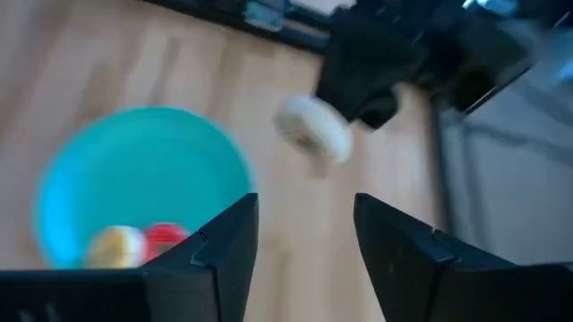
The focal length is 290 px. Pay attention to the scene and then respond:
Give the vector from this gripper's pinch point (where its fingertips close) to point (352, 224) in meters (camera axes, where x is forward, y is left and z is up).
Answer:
(0.268, -0.076, -0.066)

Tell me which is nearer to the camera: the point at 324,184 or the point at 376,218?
the point at 376,218

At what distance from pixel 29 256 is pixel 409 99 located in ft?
1.756

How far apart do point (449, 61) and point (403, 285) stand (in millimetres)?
172

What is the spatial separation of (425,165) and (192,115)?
0.352 m

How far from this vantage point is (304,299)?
0.326 metres

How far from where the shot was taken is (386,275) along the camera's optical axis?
0.272 ft

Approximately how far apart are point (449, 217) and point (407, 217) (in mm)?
402

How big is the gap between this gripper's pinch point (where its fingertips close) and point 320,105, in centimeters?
7.5

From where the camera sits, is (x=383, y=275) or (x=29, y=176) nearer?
(x=383, y=275)

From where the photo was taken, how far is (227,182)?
0.338 metres

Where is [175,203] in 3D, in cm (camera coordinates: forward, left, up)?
(31.5, 11.8, -4.8)

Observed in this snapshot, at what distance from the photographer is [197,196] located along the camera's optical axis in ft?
1.067

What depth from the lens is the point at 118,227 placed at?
0.887ft

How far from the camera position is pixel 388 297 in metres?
0.082

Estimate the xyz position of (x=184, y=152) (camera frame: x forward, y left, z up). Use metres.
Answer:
(0.337, 0.116, 0.008)

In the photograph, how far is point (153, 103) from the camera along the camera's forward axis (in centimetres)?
35.0

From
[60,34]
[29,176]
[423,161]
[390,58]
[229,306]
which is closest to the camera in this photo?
[229,306]

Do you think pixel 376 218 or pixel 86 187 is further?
pixel 86 187

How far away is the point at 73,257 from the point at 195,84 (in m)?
0.231

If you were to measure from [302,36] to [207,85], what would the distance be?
0.169 metres

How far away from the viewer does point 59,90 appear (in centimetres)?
31.9

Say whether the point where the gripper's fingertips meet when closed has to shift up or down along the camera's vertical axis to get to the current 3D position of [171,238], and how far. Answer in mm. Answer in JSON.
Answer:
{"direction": "down", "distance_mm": 60}

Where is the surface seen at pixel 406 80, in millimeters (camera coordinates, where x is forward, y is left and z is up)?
(175, -73, 48)

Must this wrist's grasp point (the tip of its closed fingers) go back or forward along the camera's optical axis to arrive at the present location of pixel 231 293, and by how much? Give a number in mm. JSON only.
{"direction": "back", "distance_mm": 40}

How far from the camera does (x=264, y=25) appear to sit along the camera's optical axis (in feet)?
1.380

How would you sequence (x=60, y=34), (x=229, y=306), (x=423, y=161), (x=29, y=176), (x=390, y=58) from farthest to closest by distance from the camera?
(x=423, y=161) > (x=60, y=34) > (x=29, y=176) > (x=390, y=58) > (x=229, y=306)
